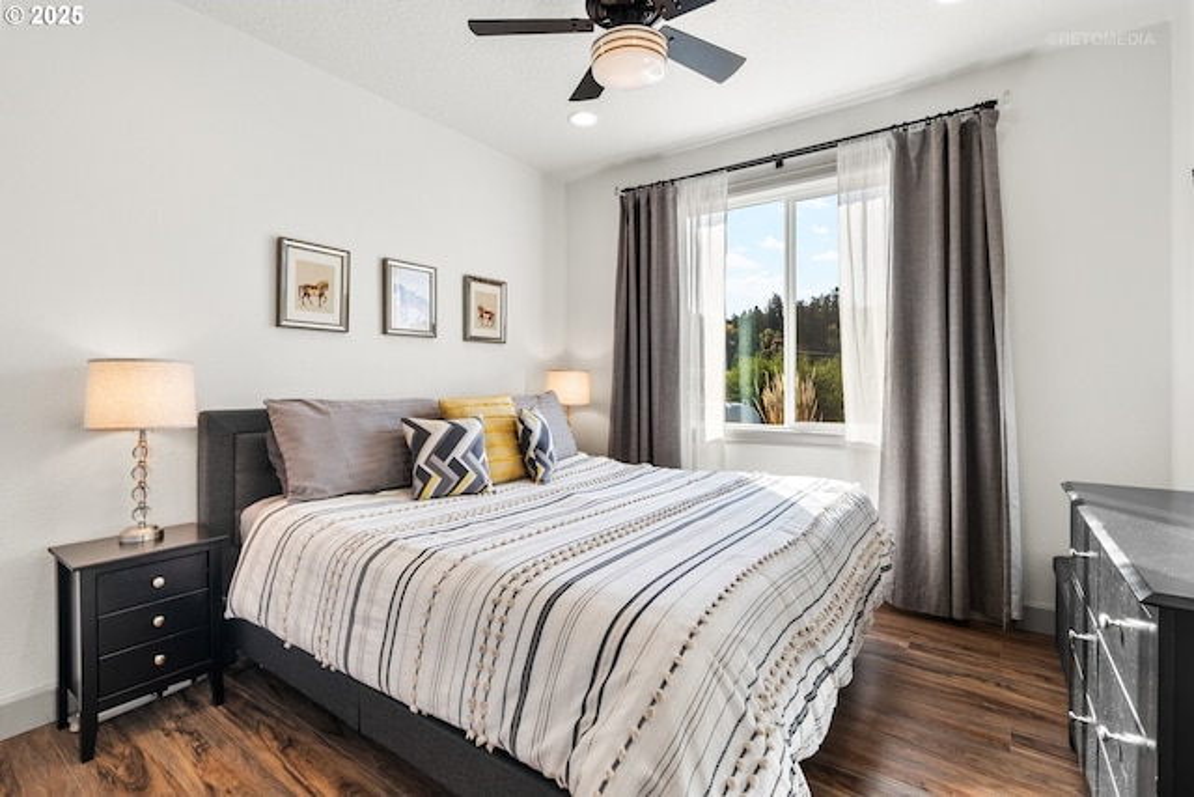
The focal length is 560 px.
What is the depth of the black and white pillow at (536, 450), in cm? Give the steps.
Edge pixels: (531, 407), (543, 484)
Actual size ≈ 38.3 cm
Apparent size = √((543 − 531)² + (484 − 407)²) = 78 px
Depth = focal length × actual size ÷ apparent size = 560 × 38.3 ÷ 78 = 275.0 cm
